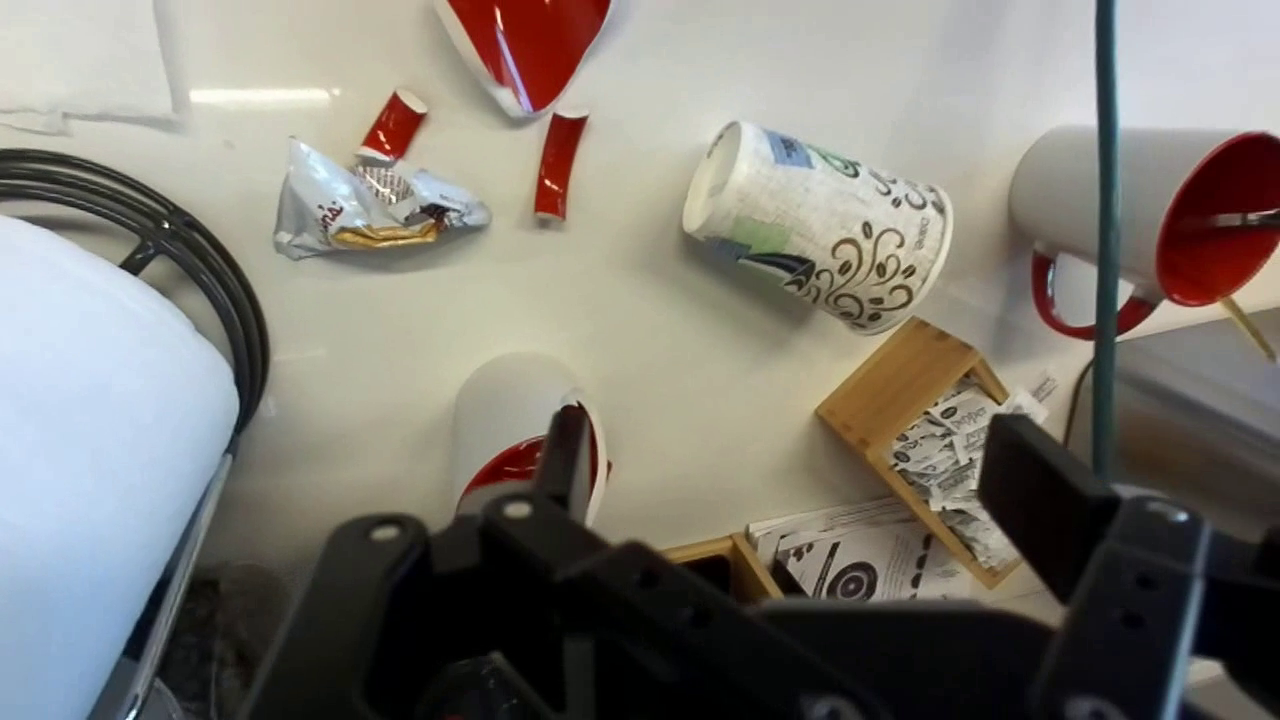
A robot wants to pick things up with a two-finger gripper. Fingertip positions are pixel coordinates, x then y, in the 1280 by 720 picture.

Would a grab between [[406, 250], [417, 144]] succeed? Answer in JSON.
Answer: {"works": true}

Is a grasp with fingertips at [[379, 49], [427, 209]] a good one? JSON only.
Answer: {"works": false, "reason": "finger_hits_object"}

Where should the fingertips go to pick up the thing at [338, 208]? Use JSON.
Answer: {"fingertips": [[379, 264], [401, 129]]}

